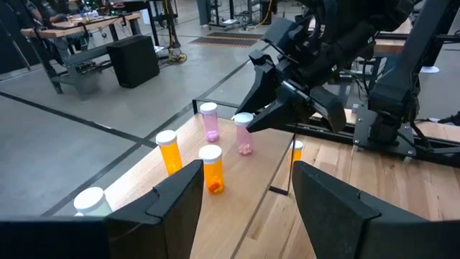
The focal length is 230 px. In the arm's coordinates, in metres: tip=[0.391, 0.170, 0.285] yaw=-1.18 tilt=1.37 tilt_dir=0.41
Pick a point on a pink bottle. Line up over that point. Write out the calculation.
Pink bottle: pixel (243, 118)
Spot straight below the gripper: below the picture
Offset right in the picture: about -0.001 m
Offset up in the picture: about 0.202 m
Picture right, in the arm's axes = (cos(yaw), sin(yaw)) = (cos(-1.18), sin(-1.18)) = (0.381, -0.925)
Picture up, in the arm's axes = (-sin(yaw), cos(yaw)) = (0.925, 0.381)
Move = offset right * picture right + offset up * picture up = -0.001 * (0.381, -0.925) + 0.202 * (0.925, 0.381) = (0.186, 0.078) m
New position = tip + move = (0.391, 0.170) + (0.186, 0.078) = (0.577, 0.248) m
Length of the move = sqrt(0.186^2 + 0.078^2) = 0.202 m
Lined up before the move (within 0.02 m)? 0.202 >= 0.02, so no
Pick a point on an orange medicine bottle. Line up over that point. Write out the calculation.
Orange medicine bottle: pixel (210, 154)
Spot straight below the gripper: below the picture
Offset right in the picture: about -0.042 m
Offset up in the picture: about 0.131 m
Picture right, in the arm's axes = (cos(yaw), sin(yaw)) = (cos(-1.18), sin(-1.18)) = (0.381, -0.925)
Picture up, in the arm's axes = (-sin(yaw), cos(yaw)) = (0.925, 0.381)
Move = offset right * picture right + offset up * picture up = -0.042 * (0.381, -0.925) + 0.131 * (0.925, 0.381) = (0.105, 0.089) m
New position = tip + move = (0.391, 0.170) + (0.105, 0.089) = (0.496, 0.259) m
Length of the move = sqrt(0.105^2 + 0.089^2) = 0.138 m
Lined up before the move (within 0.02 m)? 0.138 >= 0.02, so no
